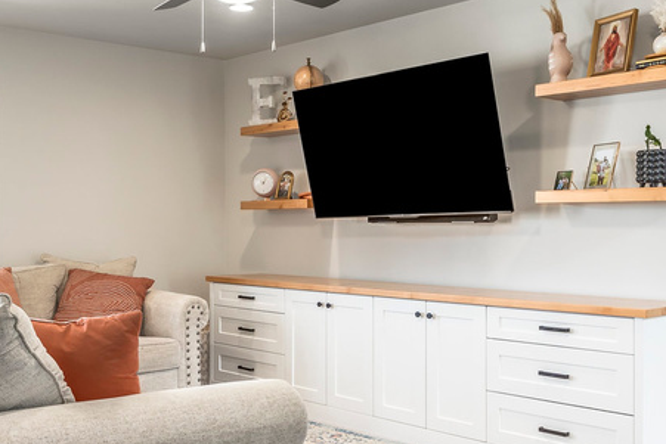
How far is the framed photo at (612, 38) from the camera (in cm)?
387.1
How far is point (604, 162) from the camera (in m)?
3.99
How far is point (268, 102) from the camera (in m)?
5.66
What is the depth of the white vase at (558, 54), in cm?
401.6
